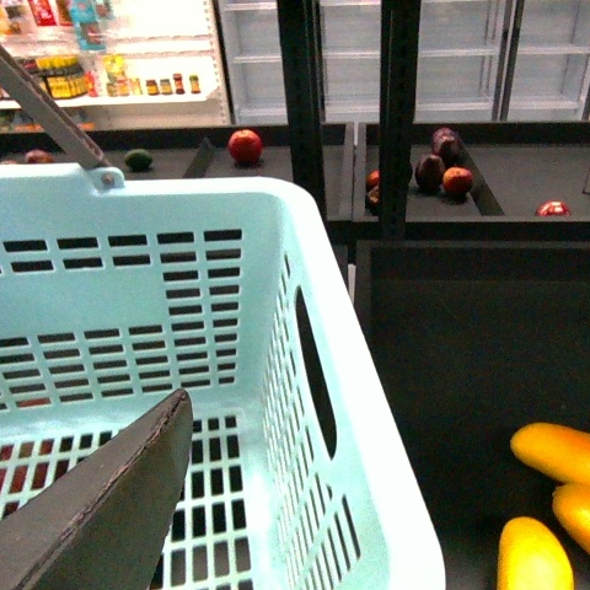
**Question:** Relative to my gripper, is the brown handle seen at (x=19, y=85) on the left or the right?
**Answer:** The brown handle seen at (x=19, y=85)? left.

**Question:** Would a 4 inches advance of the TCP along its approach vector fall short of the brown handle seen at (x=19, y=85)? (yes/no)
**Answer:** yes

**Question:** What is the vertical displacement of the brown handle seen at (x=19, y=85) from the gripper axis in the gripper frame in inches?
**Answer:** Move 1.6 inches up.

